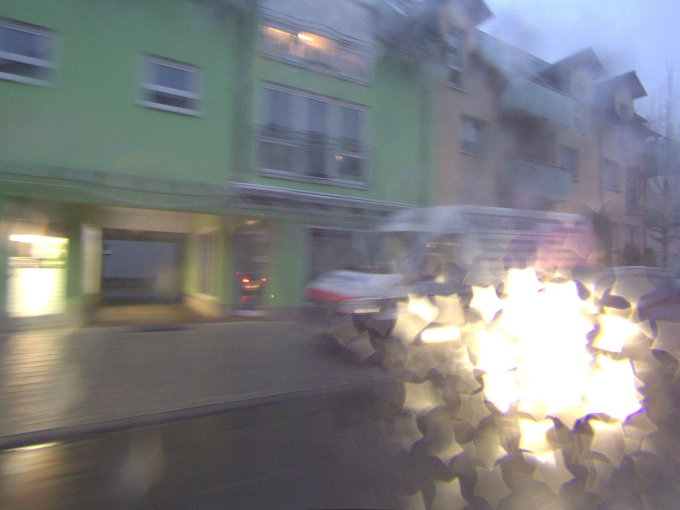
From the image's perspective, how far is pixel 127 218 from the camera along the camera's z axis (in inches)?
543

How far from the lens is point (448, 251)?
23.3 feet

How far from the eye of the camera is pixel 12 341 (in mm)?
7917

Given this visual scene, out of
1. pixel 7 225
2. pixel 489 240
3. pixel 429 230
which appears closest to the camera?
pixel 429 230

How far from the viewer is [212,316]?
33.7 ft

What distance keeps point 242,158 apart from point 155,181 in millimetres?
1912

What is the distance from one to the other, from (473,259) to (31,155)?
830 cm

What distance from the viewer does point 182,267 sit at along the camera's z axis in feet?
52.1

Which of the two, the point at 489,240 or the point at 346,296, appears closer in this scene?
the point at 346,296

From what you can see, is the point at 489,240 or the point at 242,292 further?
the point at 242,292

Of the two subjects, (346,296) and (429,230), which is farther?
(429,230)

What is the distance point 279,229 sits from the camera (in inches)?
402

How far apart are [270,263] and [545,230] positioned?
242 inches

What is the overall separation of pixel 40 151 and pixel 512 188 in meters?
13.3

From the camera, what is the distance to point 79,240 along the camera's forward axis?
9322 millimetres

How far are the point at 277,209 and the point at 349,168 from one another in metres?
2.43

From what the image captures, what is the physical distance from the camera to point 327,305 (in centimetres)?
656

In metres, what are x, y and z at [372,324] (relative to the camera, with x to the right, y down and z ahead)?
(0.49, 0.99, 6.21)

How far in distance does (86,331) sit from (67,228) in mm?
2560

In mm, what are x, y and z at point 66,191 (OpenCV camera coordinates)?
(-5273, -1177, 8271)

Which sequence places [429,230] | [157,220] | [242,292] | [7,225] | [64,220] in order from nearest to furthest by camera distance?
1. [429,230]
2. [7,225]
3. [64,220]
4. [242,292]
5. [157,220]

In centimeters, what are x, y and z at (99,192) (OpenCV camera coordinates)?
(-476, -118, 847)

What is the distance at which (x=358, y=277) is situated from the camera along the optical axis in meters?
6.56
